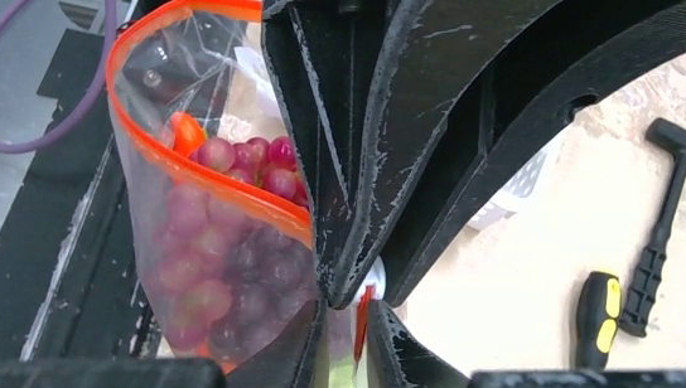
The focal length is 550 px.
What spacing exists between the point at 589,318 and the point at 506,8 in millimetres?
384

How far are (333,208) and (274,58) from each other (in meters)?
0.041

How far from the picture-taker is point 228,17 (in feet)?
0.917

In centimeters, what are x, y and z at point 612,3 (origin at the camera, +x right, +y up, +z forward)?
(4.4, 3.1, 8.6)

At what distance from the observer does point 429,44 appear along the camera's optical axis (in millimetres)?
82

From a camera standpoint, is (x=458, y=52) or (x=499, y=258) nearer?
(x=458, y=52)

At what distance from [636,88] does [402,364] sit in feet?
1.747

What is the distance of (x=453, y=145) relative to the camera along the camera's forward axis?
12.0cm

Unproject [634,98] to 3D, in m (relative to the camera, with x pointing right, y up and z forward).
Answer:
(0.284, 0.093, 0.518)

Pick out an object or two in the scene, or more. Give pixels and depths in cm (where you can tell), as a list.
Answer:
- grapes [222,238]
- zipper [189,8]: 27.1 cm

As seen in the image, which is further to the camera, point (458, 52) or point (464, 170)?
point (464, 170)

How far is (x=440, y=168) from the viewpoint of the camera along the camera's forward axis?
12.5 centimetres

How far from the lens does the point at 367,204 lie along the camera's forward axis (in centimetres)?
11.8

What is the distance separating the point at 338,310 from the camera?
0.123 metres

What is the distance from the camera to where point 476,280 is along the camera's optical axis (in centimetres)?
42.7

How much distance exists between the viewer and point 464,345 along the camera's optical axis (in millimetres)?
407

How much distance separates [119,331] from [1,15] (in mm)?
279

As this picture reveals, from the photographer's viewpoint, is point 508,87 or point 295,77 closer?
point 508,87
